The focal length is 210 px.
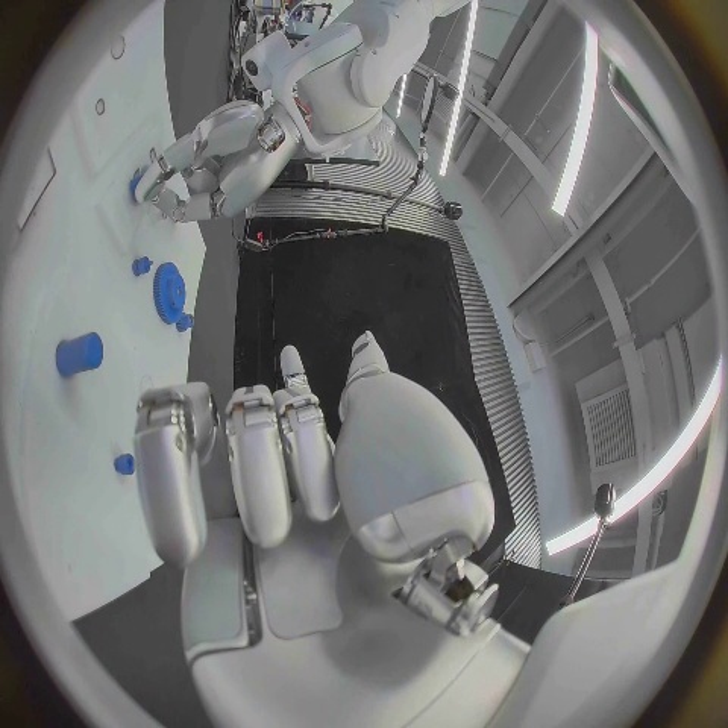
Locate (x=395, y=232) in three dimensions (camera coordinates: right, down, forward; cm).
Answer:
(24.2, -68.0, 120.8)

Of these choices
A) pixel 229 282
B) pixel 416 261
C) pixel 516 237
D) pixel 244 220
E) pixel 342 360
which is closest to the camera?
pixel 229 282

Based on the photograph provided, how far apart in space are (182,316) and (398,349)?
93.1 centimetres

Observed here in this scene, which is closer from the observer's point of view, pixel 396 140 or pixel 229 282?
pixel 229 282

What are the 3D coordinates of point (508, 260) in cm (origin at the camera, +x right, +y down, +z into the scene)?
(181.7, -100.1, 194.4)

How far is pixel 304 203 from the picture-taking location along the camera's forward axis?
103.5 centimetres

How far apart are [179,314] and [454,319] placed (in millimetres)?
1378

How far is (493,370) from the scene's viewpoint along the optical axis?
1.327 meters

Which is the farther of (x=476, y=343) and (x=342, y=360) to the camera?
(x=476, y=343)

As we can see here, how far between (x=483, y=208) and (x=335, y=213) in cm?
232.3

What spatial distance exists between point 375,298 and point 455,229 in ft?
4.063

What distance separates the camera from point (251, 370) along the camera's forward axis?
753 mm

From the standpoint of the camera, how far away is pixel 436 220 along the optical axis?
152.0cm

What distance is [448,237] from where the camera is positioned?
60.03 inches

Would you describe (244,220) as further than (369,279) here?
No

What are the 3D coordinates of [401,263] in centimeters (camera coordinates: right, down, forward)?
(26.3, -49.0, 116.7)

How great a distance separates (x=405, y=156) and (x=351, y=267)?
1.962 meters

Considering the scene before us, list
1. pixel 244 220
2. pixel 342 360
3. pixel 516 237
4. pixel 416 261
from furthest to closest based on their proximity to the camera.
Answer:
pixel 516 237 → pixel 416 261 → pixel 342 360 → pixel 244 220

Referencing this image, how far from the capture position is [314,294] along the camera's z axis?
0.921m

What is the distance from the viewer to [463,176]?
7.617ft

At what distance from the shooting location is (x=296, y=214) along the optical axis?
991mm

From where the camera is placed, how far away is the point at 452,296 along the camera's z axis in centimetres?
129.9

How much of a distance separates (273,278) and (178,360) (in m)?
0.738
